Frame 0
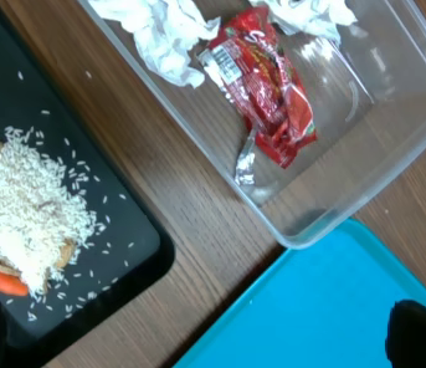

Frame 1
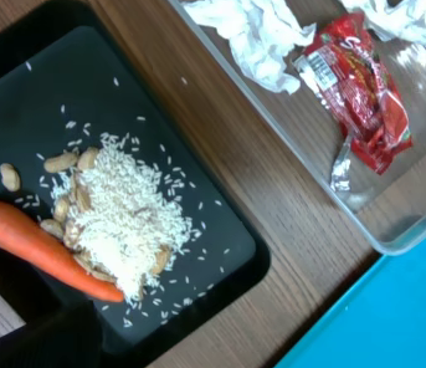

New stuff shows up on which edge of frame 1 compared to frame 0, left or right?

Left

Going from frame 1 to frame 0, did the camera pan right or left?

Right

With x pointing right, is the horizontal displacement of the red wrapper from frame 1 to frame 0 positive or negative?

Negative

